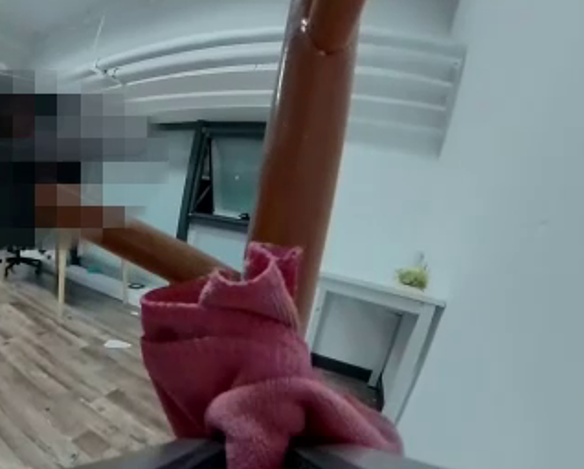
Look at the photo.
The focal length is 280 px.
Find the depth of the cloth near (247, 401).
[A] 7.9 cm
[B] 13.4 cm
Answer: [A] 7.9 cm
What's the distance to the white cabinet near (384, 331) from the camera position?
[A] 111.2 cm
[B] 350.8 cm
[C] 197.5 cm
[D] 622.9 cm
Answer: [C] 197.5 cm
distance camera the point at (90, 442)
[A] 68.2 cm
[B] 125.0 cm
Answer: [A] 68.2 cm
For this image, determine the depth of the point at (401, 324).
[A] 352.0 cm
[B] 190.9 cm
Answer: [B] 190.9 cm
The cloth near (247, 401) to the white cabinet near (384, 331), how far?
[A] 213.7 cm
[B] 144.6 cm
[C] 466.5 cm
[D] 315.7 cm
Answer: [A] 213.7 cm
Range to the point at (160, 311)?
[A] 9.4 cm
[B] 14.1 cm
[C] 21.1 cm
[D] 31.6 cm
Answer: [A] 9.4 cm
